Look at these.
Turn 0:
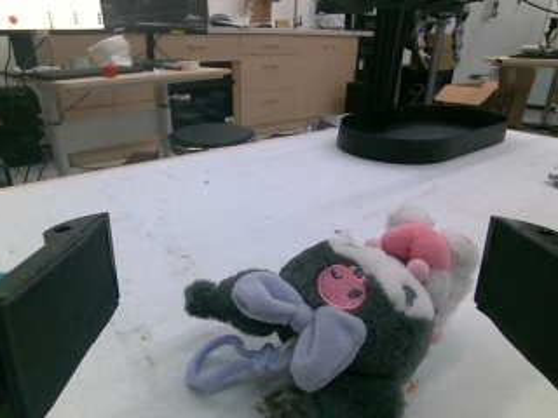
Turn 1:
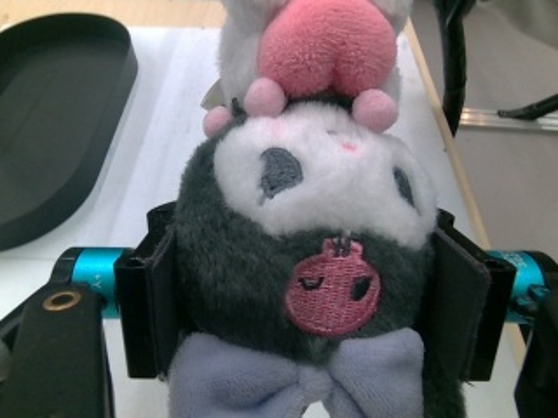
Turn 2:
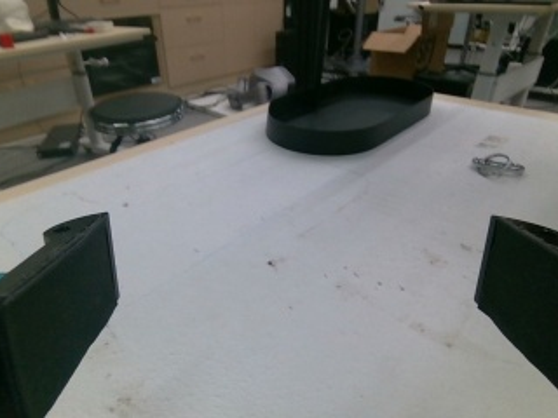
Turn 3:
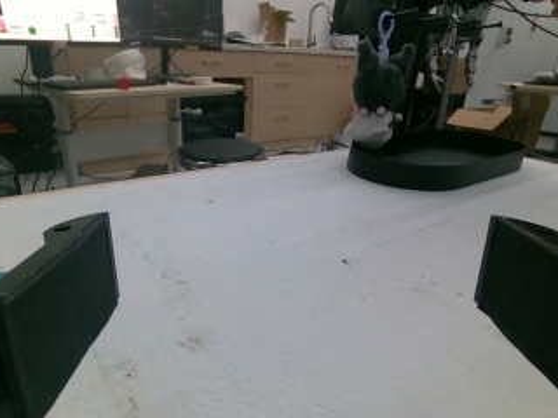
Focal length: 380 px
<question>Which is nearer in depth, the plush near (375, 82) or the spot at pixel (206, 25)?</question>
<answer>the plush near (375, 82)</answer>
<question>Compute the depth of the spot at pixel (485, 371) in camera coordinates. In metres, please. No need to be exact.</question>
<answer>0.2 metres</answer>
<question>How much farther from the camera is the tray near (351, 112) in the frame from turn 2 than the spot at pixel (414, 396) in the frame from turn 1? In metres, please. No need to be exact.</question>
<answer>0.5 metres</answer>
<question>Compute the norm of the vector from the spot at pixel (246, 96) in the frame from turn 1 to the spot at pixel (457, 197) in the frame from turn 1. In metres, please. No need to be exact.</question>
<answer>0.3 metres</answer>
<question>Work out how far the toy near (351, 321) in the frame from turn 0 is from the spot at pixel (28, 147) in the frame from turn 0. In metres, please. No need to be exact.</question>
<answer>2.7 metres</answer>
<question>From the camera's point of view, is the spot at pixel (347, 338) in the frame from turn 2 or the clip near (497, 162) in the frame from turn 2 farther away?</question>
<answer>the clip near (497, 162) in the frame from turn 2</answer>
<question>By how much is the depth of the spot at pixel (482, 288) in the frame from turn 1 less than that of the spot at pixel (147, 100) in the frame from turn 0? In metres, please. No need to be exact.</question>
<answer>2.0 metres</answer>
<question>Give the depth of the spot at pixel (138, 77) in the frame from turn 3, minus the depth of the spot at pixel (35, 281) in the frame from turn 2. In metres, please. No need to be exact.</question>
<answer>1.6 metres</answer>
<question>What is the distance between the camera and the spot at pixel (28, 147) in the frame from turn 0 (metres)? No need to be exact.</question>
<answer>2.2 metres</answer>
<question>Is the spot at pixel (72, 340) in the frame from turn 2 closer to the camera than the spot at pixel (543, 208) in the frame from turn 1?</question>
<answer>yes</answer>
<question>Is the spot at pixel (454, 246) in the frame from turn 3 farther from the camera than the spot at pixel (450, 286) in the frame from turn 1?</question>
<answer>yes</answer>
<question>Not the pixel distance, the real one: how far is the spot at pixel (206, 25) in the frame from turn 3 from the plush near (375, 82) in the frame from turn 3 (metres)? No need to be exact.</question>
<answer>1.7 metres</answer>
